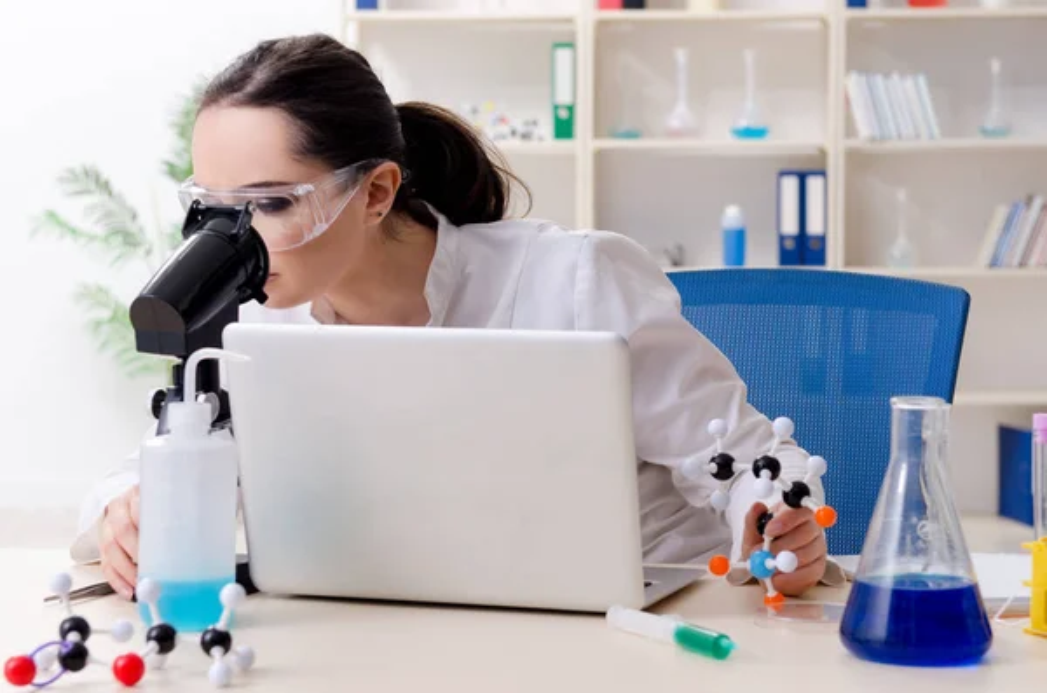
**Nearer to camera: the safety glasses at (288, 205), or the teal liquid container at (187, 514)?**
The teal liquid container.

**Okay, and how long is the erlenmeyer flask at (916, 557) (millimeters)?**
About 196 millimeters.

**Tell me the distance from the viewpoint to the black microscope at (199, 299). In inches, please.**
About 74.1 inches.

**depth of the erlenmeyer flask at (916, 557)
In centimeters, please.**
About 175.7 centimeters.

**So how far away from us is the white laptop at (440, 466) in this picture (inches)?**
About 73.6 inches.

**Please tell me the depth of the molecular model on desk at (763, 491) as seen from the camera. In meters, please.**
About 1.901 meters.

